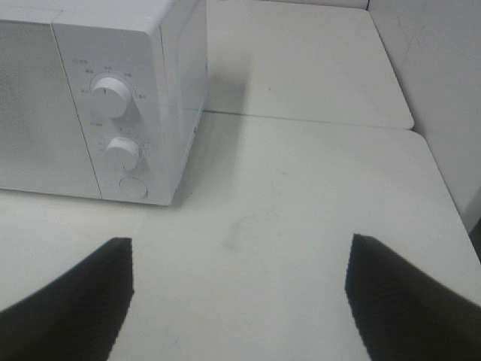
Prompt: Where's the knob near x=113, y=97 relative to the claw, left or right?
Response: The answer is left.

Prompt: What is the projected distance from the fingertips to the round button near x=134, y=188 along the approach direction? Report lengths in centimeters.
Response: 33.9 cm ahead.

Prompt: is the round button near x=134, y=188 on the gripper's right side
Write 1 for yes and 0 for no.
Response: 0

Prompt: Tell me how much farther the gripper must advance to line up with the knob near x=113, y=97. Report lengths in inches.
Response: That'd be 10.6 in.

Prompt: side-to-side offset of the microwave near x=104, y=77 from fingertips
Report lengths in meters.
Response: 0.129 m left, approximately.

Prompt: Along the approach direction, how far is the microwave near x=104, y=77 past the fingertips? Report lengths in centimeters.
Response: Close to 28.0 cm.

